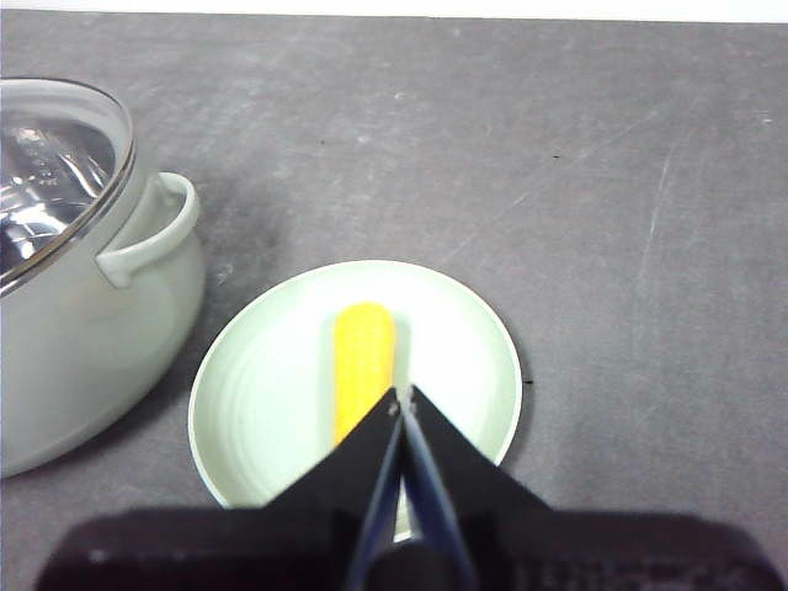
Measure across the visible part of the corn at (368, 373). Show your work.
True span: about 3.6 cm
Edge pixels: (334, 373), (393, 373)
Span in the image = 393 - 334 = 59 px
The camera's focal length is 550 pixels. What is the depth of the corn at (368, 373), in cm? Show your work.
Distance from the camera = focal length * true span / span in the image = 550 * 3.6 / 59 = 33.6 cm
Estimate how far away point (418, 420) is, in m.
0.110
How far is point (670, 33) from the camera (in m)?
0.644
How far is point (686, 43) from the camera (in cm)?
62.5
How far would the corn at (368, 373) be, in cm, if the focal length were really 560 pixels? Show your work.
Distance from the camera = focal length * true span / span in the image = 560 * 3.6 / 59 = 34.2 cm
